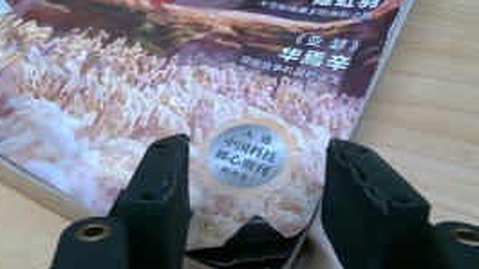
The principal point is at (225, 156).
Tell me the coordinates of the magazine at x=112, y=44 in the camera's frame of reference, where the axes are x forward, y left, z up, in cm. (15.3, 4.4, 4.4)
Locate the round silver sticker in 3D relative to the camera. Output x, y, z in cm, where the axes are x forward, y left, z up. (10.5, -0.6, 0.2)
